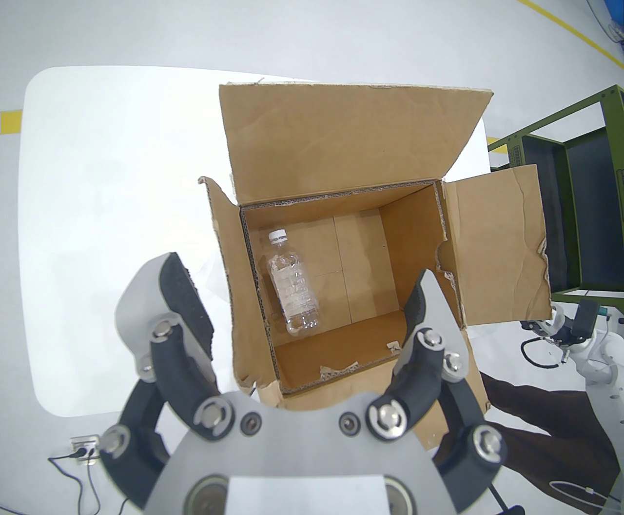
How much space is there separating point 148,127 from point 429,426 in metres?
0.630

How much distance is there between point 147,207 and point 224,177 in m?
0.141

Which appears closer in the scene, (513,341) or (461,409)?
(461,409)

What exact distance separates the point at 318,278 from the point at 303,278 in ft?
0.164

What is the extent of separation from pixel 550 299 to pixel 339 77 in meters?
1.346

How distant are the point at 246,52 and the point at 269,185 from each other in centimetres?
122.1

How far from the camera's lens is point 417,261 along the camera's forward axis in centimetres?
42.3

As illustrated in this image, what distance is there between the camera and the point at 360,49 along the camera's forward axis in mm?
1228

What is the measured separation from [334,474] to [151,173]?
47.7 centimetres

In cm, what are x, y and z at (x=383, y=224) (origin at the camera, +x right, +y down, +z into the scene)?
(17.0, -7.4, 49.4)

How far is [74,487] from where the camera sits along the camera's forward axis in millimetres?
798

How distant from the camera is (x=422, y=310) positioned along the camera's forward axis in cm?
9.4

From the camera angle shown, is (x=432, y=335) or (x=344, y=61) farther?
(x=344, y=61)

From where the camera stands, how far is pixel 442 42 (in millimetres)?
1400

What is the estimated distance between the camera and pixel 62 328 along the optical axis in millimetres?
347

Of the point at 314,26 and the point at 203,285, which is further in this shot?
the point at 314,26

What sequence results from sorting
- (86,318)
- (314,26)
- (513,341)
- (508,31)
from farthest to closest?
1. (508,31)
2. (513,341)
3. (314,26)
4. (86,318)

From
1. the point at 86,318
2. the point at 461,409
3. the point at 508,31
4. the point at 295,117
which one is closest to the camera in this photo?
the point at 461,409

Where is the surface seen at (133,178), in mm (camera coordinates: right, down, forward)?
(-288, -137, 382)

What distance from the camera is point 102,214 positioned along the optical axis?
36.9 cm

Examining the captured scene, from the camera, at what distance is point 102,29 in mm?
887

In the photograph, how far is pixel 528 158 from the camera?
91.8 centimetres

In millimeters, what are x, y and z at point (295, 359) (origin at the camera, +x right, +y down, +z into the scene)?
(-12, 152, 352)
